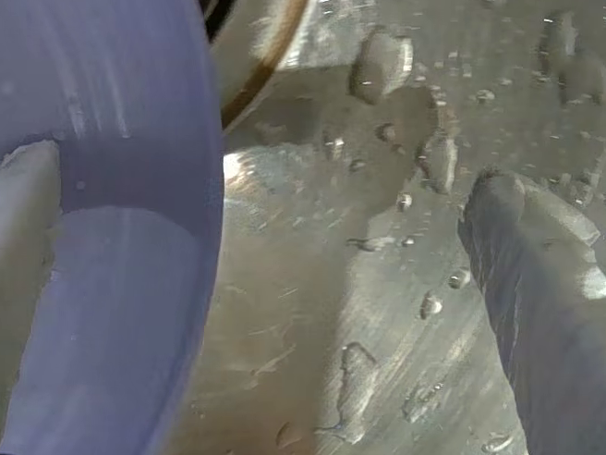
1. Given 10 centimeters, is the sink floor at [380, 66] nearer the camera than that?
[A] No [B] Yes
[A]
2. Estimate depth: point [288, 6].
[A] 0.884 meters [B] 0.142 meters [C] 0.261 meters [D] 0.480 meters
[B]
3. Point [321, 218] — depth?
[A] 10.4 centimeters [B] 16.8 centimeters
[B]
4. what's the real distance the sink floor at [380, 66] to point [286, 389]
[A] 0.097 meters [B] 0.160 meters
[A]
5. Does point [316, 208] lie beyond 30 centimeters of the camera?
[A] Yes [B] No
[B]
